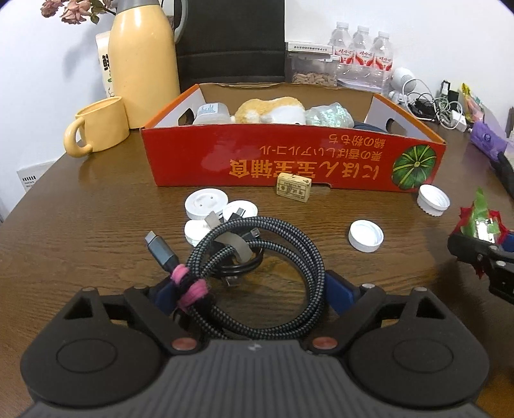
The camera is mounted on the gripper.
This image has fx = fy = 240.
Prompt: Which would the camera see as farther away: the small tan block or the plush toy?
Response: the plush toy

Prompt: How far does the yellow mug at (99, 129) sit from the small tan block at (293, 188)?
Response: 33.8cm

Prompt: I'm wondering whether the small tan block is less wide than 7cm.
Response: yes

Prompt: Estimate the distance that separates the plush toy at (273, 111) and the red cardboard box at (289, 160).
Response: 9.8cm

